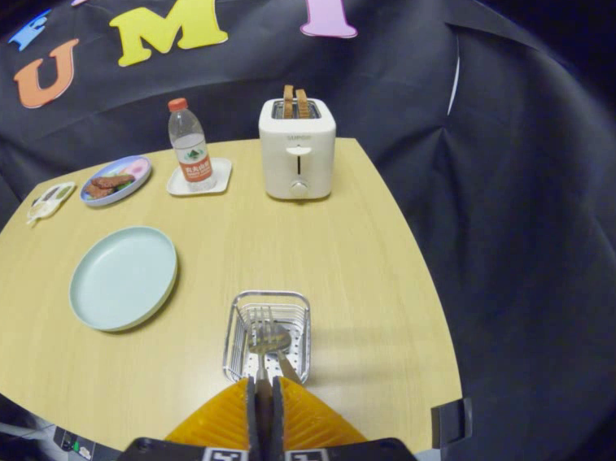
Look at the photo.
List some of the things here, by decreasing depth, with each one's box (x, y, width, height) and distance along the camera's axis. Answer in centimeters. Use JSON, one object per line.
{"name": "light blue plate", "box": [80, 155, 72, 52], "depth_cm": 58.6}
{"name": "white square plate", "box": [167, 158, 65, 38], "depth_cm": 53.1}
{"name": "light blue plate", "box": [69, 226, 108, 105], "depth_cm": 38.9}
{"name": "plastic water bottle", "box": [168, 98, 48, 94], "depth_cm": 38.5}
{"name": "white toaster", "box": [259, 98, 77, 101], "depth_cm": 36.3}

